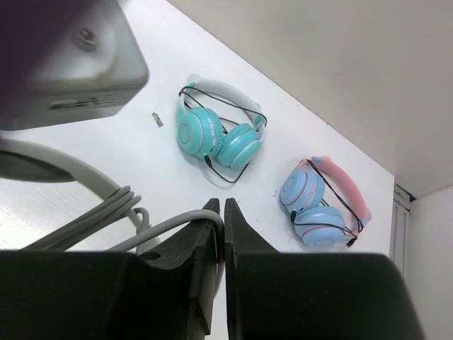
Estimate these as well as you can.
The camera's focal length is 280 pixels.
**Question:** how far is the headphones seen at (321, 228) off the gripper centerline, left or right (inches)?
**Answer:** 6 inches to the right or so.

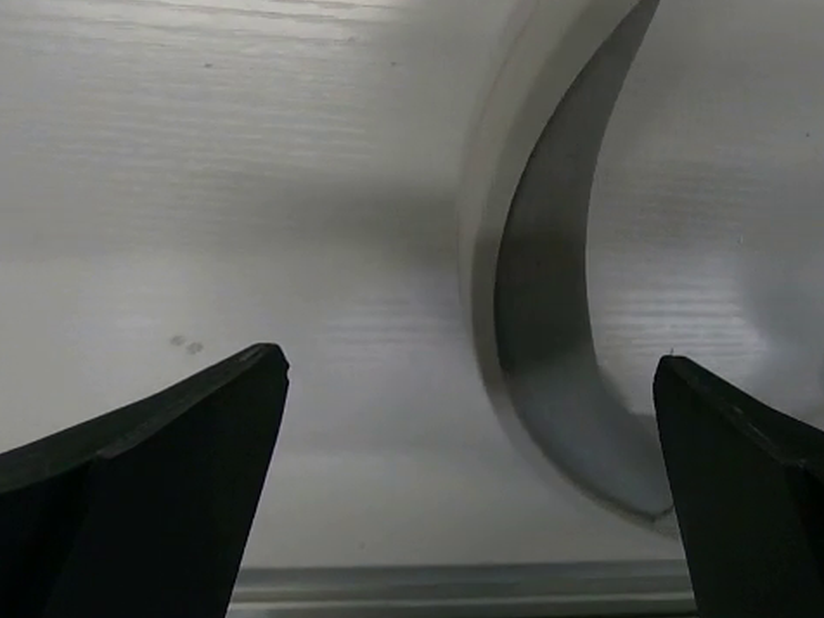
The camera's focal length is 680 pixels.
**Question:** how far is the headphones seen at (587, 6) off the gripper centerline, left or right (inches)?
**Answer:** 1 inch to the right or so.

